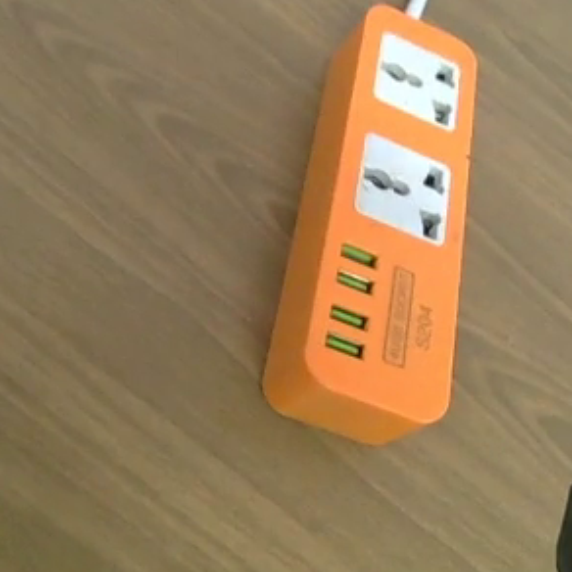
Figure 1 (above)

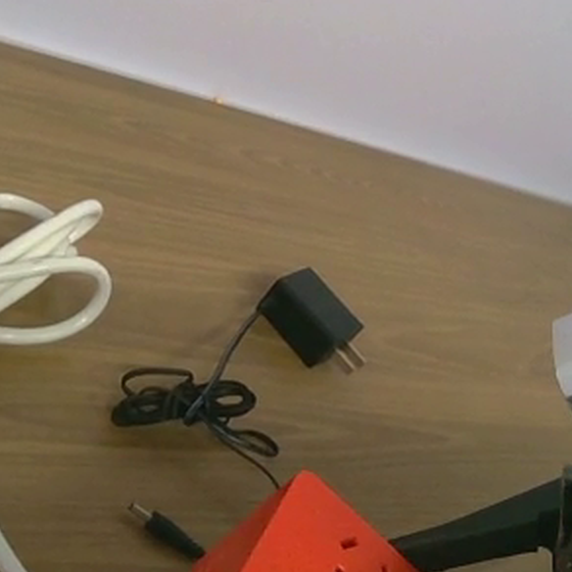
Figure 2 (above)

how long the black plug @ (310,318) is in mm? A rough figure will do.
around 71 mm

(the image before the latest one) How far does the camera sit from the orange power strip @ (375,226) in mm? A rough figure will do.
around 247 mm

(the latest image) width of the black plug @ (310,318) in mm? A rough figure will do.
around 39 mm

